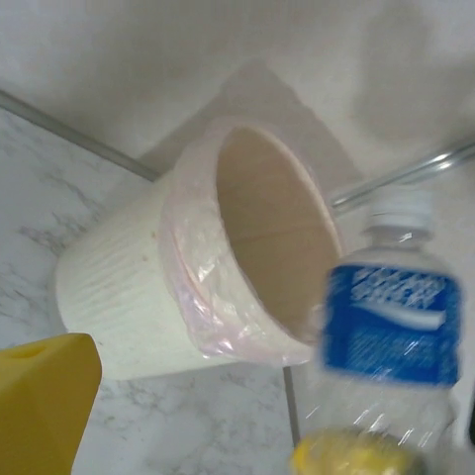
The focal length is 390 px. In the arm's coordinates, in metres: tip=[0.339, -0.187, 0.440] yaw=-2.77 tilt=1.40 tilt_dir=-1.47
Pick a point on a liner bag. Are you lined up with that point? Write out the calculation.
Liner bag: at (207, 298)
Going straight down, the gripper lands: left of the picture
Offset right in the picture ≈ 0.115 m
Offset up in the picture ≈ 0.135 m
Picture right, in the arm's axes = (cos(yaw), sin(yaw)) = (cos(-2.77), sin(-2.77)) = (-0.932, -0.363)
Picture up, in the arm's axes = (-sin(yaw), cos(yaw)) = (0.363, -0.932)
Move = offset right × picture right + offset up × picture up = 0.115 × (-0.932, -0.363) + 0.135 × (0.363, -0.932) = (-0.058, -0.168) m
Target = tip + move = (0.339, -0.187) + (-0.058, -0.168) = (0.281, -0.355) m
Length of the move = √((-0.058)² + (-0.168)²) = 0.178 m
Lined up (within 0.02 m)? 0.178 ≥ 0.02, so no
